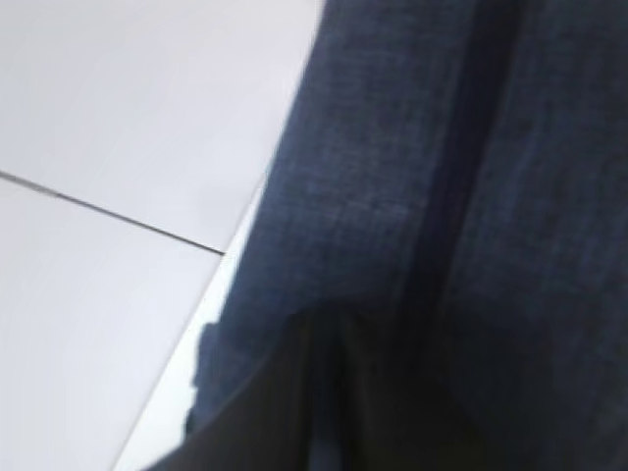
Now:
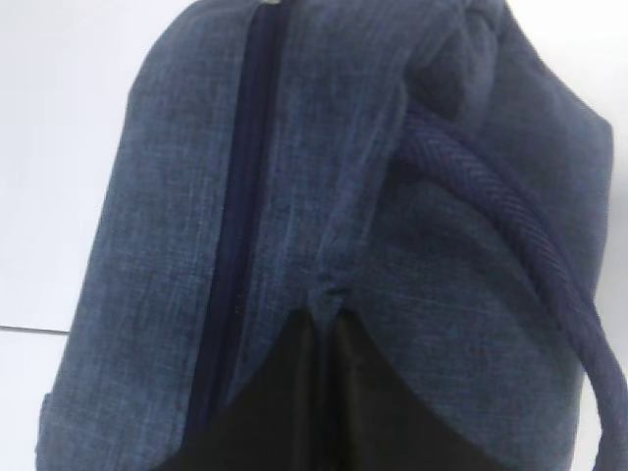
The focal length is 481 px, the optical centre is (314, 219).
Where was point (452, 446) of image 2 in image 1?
on the gripper
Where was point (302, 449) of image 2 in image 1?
on the gripper
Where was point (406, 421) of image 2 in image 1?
on the gripper
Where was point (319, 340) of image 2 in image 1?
on the gripper
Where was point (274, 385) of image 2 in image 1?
on the gripper
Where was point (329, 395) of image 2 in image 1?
on the gripper
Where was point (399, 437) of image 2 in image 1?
on the gripper
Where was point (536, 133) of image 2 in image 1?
out of view
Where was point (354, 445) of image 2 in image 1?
on the gripper
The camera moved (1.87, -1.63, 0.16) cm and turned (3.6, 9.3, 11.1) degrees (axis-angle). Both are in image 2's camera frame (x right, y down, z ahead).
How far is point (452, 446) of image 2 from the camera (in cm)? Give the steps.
Match in image 1: it moves with the camera, so can't triangulate
Depth by eye ~ 6.6 cm
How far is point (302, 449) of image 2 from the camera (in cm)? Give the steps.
Match in image 1: it moves with the camera, so can't triangulate
Depth by eye ~ 6.5 cm
